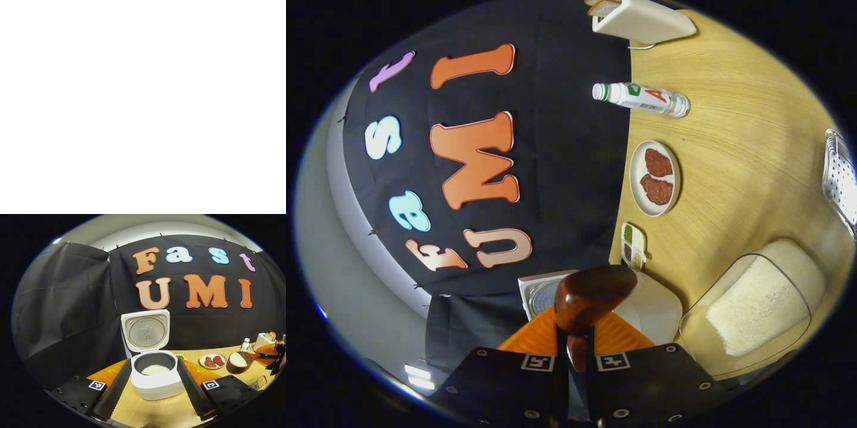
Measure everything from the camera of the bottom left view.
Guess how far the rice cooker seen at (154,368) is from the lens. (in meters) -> 0.487 meters.
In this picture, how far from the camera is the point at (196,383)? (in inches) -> 2.5 inches.
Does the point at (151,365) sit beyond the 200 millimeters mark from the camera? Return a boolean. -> True
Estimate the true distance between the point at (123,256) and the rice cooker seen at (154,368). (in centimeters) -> 128.4 centimeters.
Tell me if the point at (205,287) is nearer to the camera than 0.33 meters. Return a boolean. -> False
